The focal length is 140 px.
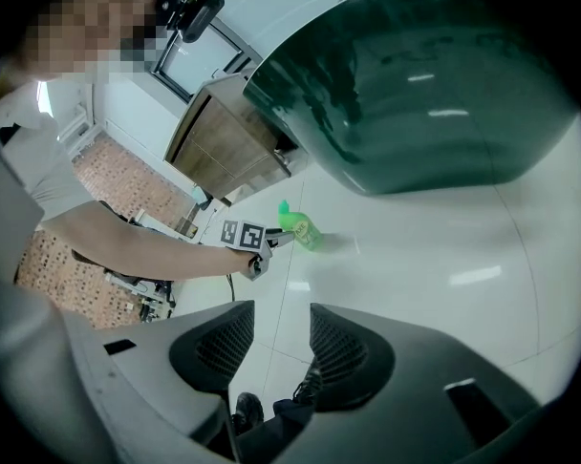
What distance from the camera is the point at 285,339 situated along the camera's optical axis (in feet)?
1.333

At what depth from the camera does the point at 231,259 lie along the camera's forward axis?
294mm

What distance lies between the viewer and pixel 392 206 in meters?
0.432

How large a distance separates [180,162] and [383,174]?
129.9 centimetres

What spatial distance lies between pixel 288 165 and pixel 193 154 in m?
0.700

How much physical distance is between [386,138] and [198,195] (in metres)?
2.337

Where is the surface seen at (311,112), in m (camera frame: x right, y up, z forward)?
(0.048, 0.265, 0.265)

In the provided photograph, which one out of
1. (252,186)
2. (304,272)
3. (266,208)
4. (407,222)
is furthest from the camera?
(252,186)

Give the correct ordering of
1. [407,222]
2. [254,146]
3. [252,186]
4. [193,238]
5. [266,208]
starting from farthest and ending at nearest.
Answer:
1. [193,238]
2. [252,186]
3. [266,208]
4. [254,146]
5. [407,222]

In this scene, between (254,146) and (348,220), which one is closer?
(348,220)

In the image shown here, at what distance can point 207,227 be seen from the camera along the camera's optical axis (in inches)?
57.51

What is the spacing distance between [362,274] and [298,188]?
1.917ft

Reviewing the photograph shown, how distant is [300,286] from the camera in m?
0.485

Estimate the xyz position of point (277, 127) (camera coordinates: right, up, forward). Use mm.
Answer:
(-86, 766, 919)

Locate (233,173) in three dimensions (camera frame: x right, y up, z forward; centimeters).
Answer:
(-40.6, 42.6, 95.3)

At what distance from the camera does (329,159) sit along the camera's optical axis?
1.387 ft

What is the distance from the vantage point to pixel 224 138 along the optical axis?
71.9 cm

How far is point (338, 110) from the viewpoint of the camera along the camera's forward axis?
23.7 cm

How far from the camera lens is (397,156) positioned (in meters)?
0.293

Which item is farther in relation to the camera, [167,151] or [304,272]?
[167,151]

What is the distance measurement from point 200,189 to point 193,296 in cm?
160.3

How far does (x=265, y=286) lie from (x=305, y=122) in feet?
1.921

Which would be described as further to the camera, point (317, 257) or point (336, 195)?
point (336, 195)
